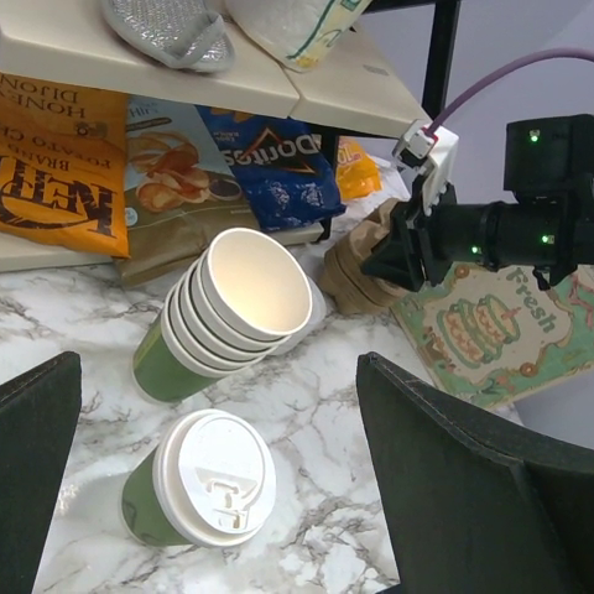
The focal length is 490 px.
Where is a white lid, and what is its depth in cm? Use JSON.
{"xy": [215, 488], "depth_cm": 30.9}
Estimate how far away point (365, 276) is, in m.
0.587
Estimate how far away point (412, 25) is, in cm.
75.6
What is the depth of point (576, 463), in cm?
6.5
